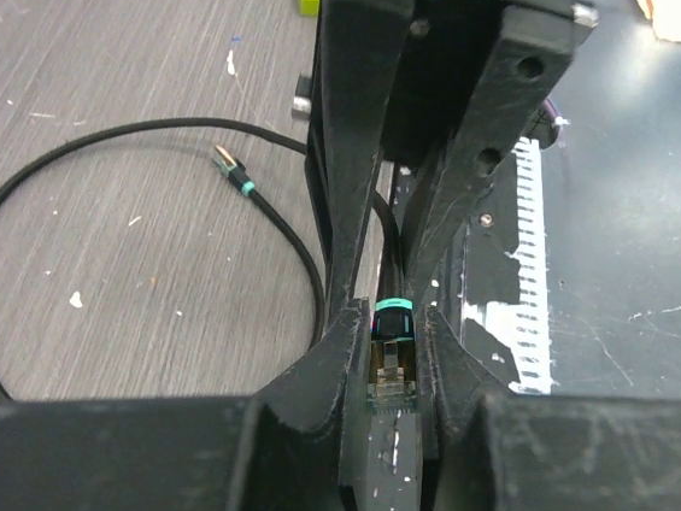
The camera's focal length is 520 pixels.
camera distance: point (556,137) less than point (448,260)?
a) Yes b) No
b
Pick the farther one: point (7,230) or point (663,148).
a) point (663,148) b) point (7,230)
a
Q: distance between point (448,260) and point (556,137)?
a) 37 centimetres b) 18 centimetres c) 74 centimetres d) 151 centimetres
b
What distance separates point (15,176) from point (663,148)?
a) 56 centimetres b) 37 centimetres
a
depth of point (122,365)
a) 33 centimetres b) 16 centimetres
a
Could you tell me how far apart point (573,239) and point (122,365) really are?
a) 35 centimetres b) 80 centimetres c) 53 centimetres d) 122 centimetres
a
